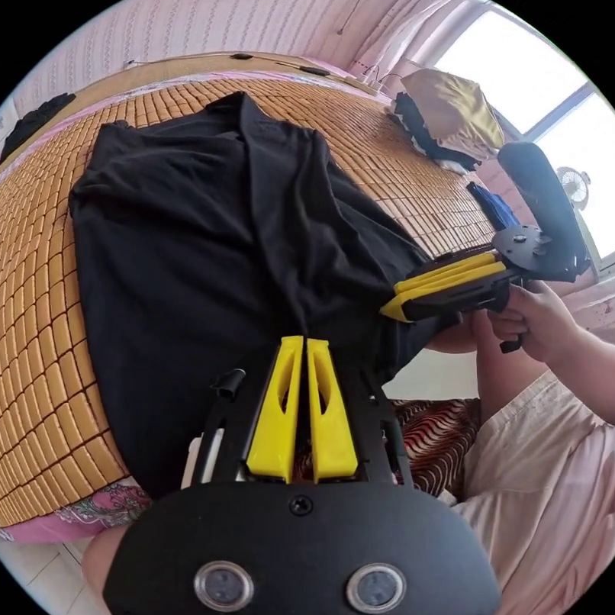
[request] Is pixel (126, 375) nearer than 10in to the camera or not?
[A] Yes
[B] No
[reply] A
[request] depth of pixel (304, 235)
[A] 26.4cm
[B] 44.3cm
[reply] A
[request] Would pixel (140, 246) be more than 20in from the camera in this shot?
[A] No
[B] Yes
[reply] A
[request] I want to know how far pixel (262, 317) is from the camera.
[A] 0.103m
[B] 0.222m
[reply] B
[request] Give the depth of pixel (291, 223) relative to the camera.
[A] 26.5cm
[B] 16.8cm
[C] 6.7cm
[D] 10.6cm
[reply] A
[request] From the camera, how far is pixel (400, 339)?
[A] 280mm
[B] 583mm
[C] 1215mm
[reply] A
